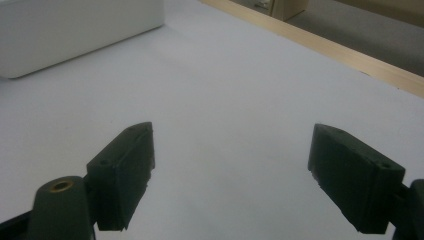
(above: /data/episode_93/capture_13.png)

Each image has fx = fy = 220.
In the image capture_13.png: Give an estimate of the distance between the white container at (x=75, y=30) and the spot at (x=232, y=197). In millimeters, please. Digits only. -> 308
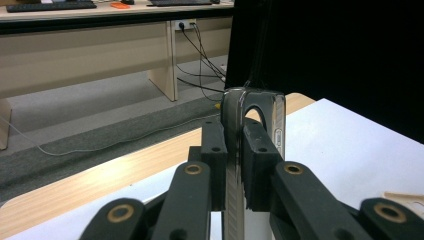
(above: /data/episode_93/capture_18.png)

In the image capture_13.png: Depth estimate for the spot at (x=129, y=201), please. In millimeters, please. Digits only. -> 72
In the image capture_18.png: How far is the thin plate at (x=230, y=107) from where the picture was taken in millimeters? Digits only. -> 112
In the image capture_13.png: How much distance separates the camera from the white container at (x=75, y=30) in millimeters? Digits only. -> 305
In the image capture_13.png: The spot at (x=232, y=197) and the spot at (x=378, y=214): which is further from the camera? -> spot at (x=232, y=197)
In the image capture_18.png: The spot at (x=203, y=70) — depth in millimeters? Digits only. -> 2146
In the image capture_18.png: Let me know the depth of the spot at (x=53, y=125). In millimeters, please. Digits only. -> 1608
